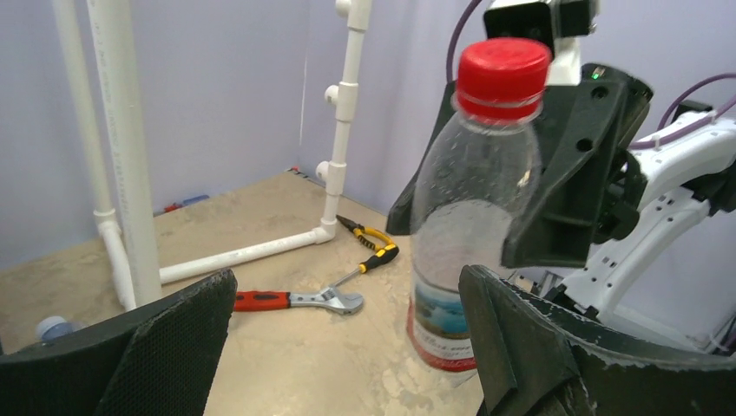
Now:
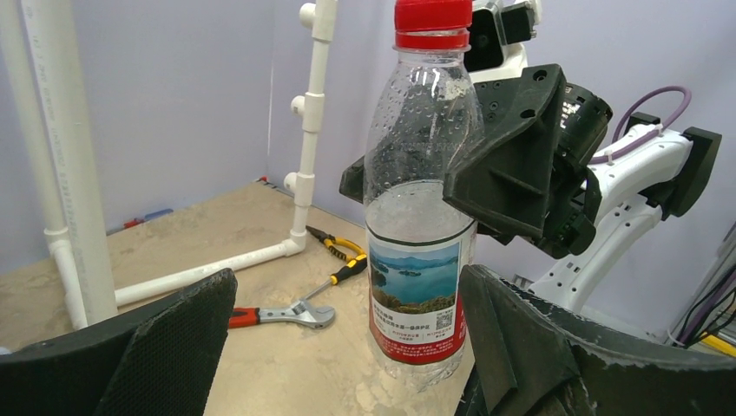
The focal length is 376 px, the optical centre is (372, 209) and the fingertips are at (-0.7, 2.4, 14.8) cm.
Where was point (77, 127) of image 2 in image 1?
[131, 110]
